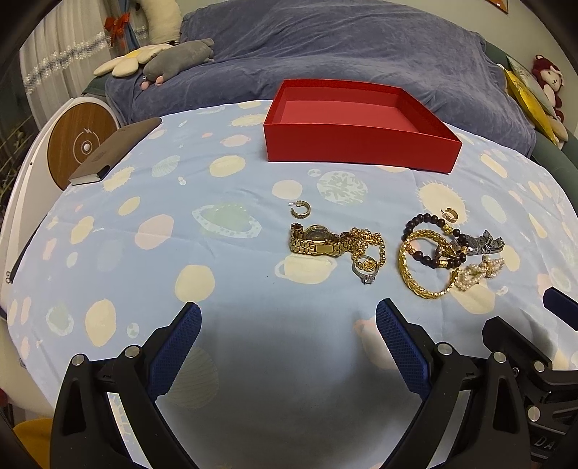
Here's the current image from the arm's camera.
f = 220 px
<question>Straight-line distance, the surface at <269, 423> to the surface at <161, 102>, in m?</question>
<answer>Approx. 1.146 metres</answer>
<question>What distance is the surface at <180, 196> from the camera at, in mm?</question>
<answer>Approx. 223 millimetres</answer>
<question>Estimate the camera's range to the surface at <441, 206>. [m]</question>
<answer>Approx. 0.200 metres</answer>
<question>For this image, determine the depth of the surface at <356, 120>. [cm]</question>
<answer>Approx. 32.1 centimetres</answer>
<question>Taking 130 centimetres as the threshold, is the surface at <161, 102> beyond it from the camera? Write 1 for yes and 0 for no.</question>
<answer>0</answer>
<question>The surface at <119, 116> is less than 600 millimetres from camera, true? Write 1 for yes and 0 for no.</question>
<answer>0</answer>
